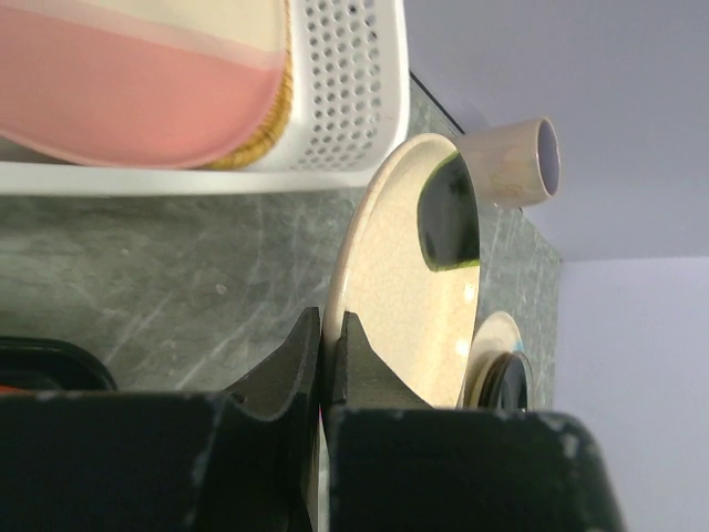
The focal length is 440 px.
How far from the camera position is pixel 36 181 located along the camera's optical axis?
13.1 centimetres

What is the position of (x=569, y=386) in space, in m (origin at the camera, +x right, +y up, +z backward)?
(0.438, -0.237, -0.869)

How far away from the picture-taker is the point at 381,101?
299mm

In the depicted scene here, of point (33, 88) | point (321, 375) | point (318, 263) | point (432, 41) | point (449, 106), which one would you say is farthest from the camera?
point (449, 106)

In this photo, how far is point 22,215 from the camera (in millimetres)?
200

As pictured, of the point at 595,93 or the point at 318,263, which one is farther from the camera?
the point at 595,93

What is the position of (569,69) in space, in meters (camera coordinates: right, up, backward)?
(0.219, 0.201, -0.432)

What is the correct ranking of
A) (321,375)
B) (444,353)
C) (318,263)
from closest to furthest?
1. (321,375)
2. (444,353)
3. (318,263)

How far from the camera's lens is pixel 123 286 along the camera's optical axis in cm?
23.4

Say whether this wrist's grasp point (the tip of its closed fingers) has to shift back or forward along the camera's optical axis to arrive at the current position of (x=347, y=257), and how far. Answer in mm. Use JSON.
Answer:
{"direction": "back", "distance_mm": 26}

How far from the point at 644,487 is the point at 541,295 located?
0.38 metres

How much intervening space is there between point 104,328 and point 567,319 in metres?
0.90

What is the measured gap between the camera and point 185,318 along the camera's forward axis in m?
0.26

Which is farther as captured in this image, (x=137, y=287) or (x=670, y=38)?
(x=670, y=38)

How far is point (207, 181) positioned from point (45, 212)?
9.5 centimetres

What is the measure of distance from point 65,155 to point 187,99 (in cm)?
6.7

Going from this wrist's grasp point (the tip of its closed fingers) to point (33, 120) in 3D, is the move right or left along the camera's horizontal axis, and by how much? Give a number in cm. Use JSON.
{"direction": "left", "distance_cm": 11.2}

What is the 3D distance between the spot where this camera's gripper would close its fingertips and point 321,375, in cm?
6.0

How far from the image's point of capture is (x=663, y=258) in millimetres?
828

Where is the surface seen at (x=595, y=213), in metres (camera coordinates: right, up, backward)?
(0.403, 0.092, -0.715)

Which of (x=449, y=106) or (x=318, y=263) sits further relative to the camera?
(x=449, y=106)

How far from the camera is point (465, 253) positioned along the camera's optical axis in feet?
0.76

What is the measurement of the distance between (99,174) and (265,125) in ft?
0.44

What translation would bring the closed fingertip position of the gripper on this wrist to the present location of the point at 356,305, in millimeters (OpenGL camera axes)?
(7, 4, -18)

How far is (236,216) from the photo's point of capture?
0.29m

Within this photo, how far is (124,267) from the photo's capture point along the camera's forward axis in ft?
0.77

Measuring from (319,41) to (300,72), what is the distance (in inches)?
1.01
